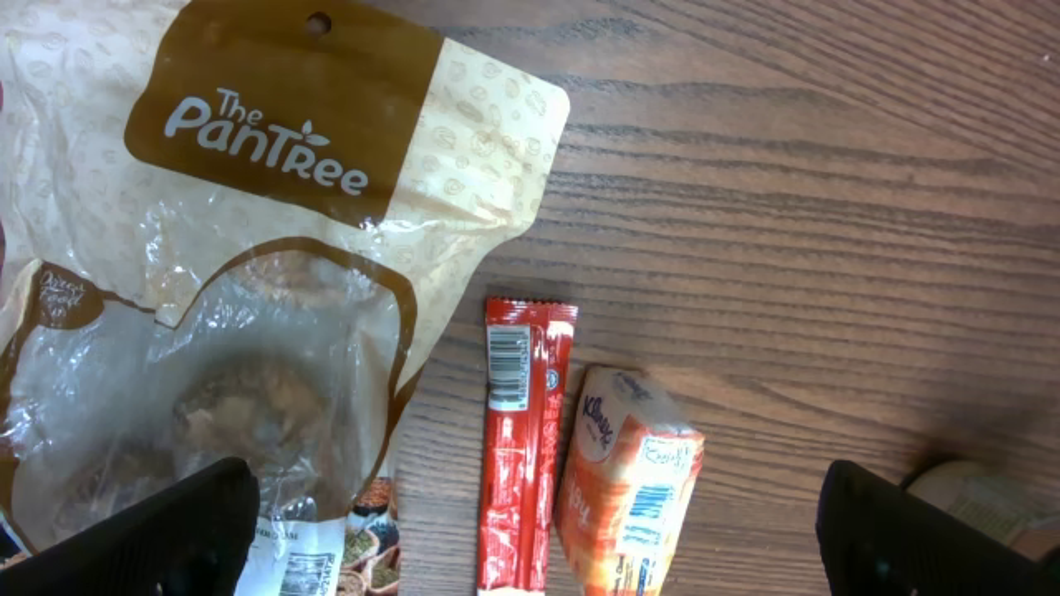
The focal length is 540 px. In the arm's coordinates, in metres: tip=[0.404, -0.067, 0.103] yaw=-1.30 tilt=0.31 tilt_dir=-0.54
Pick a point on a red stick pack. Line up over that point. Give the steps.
Red stick pack: pixel (527, 325)
Going straight down, the gripper lands at: (460, 320)
Offset right in the image ≈ 0.023 m
Offset up in the image ≈ -0.001 m
Image right, in the arm's axes = (cos(yaw), sin(yaw)) = (cos(-1.30), sin(-1.30)) = (0.267, -0.964)
Image up, in the arm's axes = (-sin(yaw), cos(yaw)) = (0.964, 0.267)
Move = offset right * image right + offset up * image up = 0.023 * (0.267, -0.964) + (-0.001) * (0.964, 0.267) = (0.005, -0.022) m
New position = tip + move = (0.404, -0.067) + (0.005, -0.022) = (0.409, -0.089) m
Distance to move = sqrt(0.005^2 + (-0.022)^2) = 0.023 m
Lined up already (within 0.02 m)? 0.023 >= 0.02, so no
